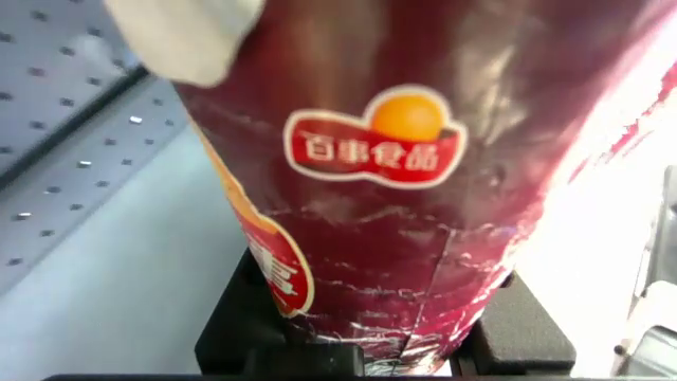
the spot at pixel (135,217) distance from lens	0.279 meters
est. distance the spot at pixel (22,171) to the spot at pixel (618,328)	0.492 meters
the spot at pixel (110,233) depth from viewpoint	0.272 meters
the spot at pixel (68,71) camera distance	0.227 meters
